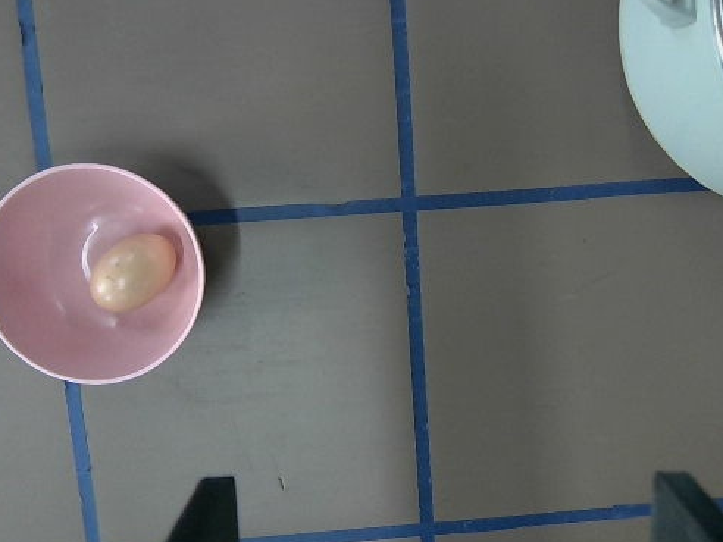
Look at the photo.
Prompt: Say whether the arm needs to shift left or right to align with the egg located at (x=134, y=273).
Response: left

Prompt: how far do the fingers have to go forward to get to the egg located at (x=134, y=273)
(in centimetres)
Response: 28.5 centimetres

